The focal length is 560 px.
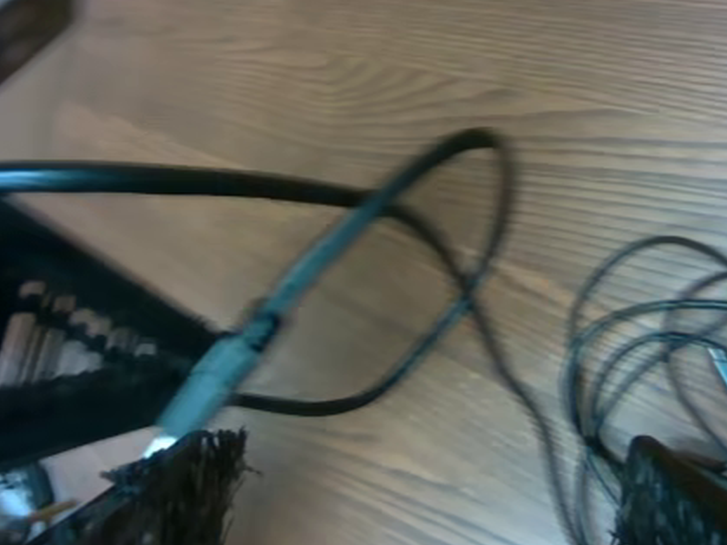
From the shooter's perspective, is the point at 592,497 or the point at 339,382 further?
the point at 339,382

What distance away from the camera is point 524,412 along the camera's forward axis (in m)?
0.375

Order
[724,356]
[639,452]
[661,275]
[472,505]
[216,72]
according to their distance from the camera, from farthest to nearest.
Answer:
[216,72] → [472,505] → [661,275] → [724,356] → [639,452]

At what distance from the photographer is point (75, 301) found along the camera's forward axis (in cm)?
13.0

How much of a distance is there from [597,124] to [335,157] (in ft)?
0.745

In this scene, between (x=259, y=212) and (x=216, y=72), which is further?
(x=216, y=72)

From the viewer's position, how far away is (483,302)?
399mm

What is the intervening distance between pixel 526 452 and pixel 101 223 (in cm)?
57.6

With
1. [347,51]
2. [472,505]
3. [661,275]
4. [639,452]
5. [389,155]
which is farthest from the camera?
[347,51]

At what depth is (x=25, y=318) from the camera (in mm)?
125

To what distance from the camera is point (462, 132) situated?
0.421 m

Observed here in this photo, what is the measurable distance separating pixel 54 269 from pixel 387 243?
341 millimetres

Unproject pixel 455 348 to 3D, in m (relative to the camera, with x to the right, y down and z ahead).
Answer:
(0.068, 0.055, 0.411)

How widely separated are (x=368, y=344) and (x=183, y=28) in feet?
1.440

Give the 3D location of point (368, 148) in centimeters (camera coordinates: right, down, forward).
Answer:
(0.6, -10.5, 47.5)

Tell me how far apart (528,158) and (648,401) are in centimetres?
18.0

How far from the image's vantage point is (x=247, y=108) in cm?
57.5

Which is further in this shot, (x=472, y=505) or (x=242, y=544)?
(x=242, y=544)

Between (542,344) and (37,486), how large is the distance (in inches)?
25.15

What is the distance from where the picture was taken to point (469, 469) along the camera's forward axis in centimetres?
39.7

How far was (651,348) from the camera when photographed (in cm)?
32.8

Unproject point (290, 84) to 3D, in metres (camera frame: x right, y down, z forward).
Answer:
(-0.067, -0.179, 0.540)

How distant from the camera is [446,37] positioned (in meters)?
0.436
